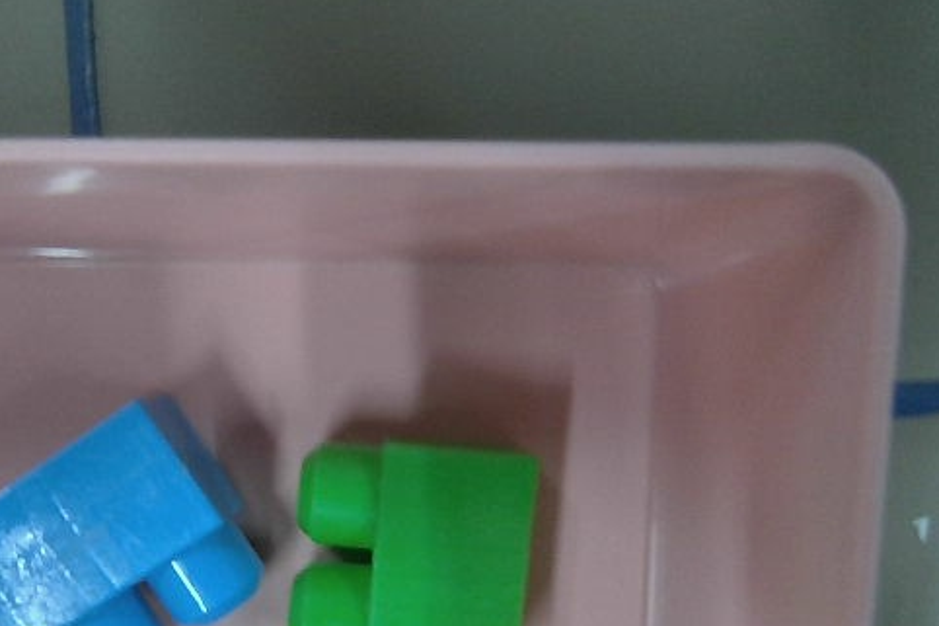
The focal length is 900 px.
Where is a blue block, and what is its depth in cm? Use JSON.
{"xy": [36, 578], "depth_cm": 21.9}
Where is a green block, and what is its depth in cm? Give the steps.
Pixel: (429, 617)
Edge pixels: (325, 563), (525, 580)
Size in the image = sqrt((525 - 325)**2 + (580 - 563)**2) = 201 px
Actual size ~ 5.3 cm
Depth = focal length * actual size / size in the image = 900 * 5.3 / 201 = 23.7 cm
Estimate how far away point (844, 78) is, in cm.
24.0
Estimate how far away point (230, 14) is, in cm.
24.2
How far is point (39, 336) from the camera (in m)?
0.251
